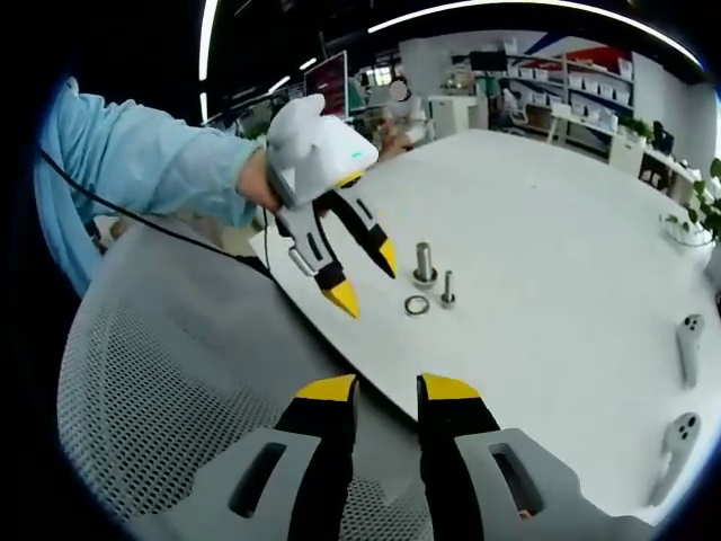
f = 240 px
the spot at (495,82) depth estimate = 260 centimetres
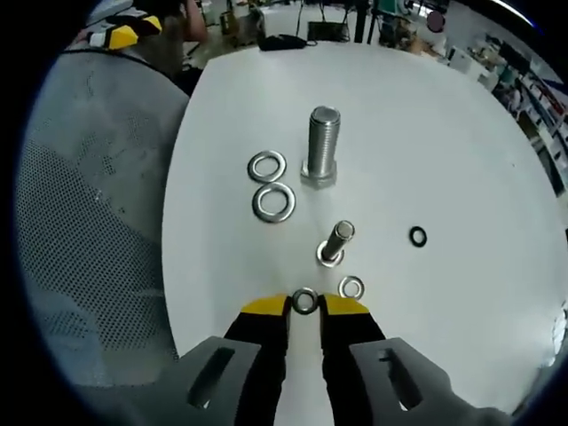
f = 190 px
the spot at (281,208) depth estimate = 15 centimetres
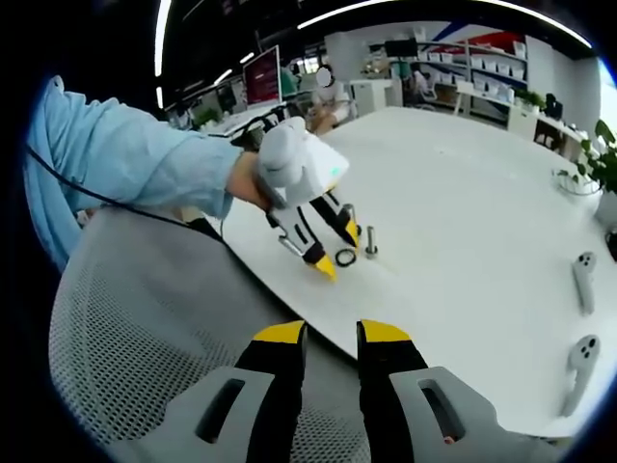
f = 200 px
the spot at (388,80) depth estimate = 291 centimetres
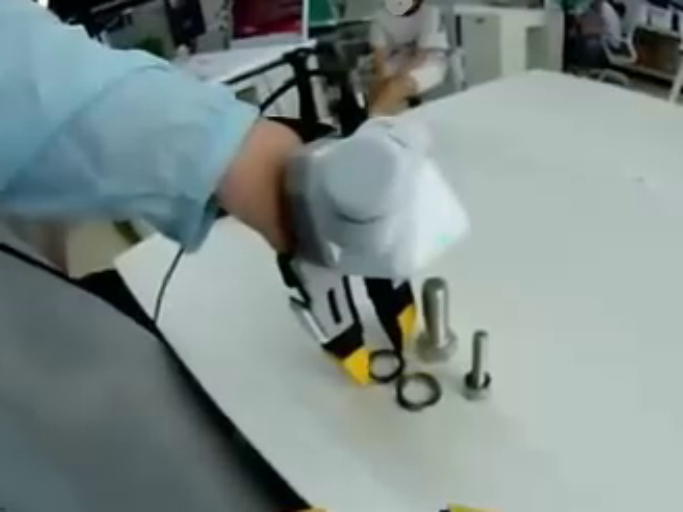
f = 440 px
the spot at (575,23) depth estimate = 325 centimetres
